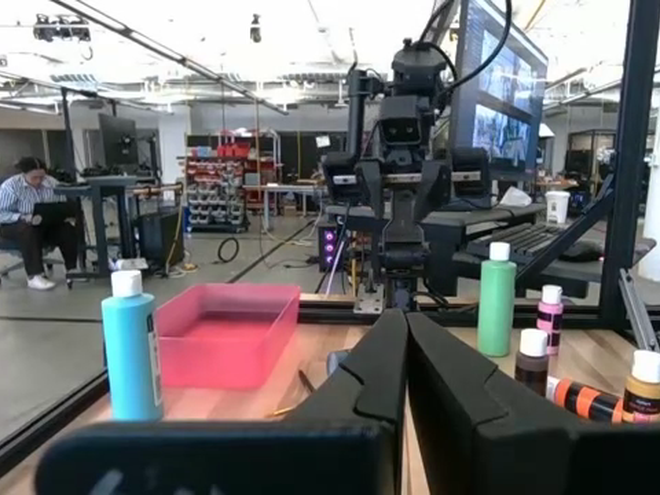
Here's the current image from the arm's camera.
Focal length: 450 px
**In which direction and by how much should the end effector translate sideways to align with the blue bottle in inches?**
Approximately 9.6 inches to the left.

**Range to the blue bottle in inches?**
About 17.4 inches.

